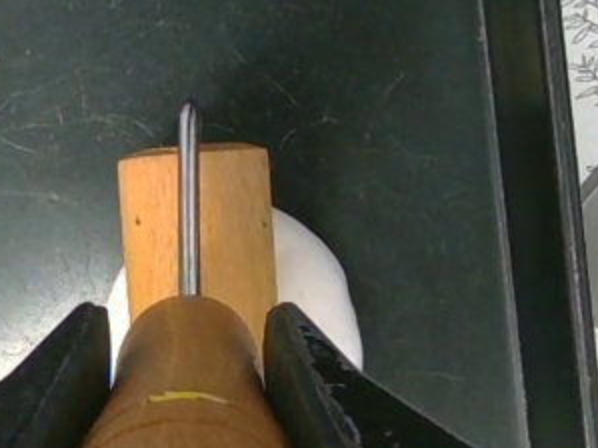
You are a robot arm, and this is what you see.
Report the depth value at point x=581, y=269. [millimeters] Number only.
268
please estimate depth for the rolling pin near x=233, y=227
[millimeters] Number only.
215
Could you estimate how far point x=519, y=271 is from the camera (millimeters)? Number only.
284
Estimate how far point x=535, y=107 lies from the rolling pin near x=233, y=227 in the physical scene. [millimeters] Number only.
108
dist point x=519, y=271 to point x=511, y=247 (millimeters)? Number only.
8
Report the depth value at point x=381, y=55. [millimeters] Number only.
277
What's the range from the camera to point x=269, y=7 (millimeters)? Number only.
273
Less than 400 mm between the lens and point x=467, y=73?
yes
